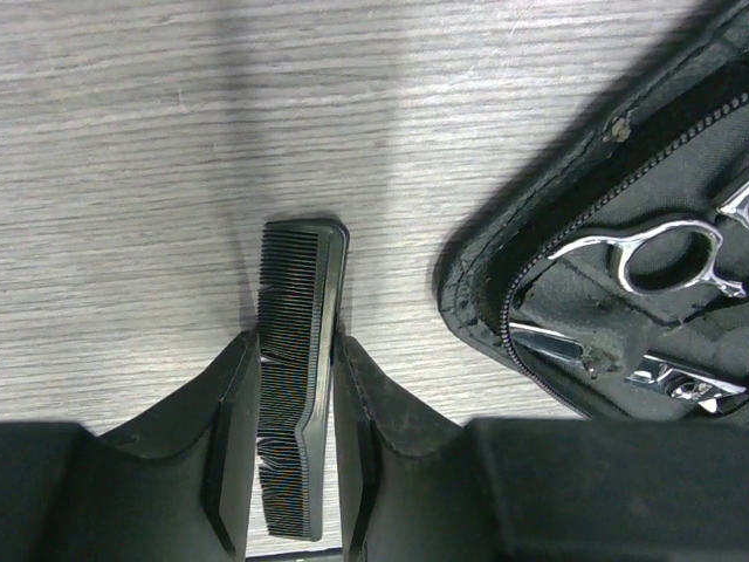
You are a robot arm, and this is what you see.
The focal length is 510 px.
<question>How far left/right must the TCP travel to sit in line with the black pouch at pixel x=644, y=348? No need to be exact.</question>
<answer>11 centimetres to the right, roughly.</answer>
